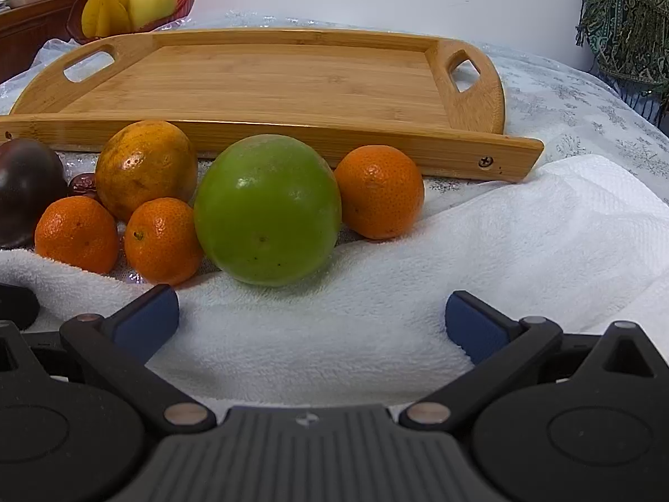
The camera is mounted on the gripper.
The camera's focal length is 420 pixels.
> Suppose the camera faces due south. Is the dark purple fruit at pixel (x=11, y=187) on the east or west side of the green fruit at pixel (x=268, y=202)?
East
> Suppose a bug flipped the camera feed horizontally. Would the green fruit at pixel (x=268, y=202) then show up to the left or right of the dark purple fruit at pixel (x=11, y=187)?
Left
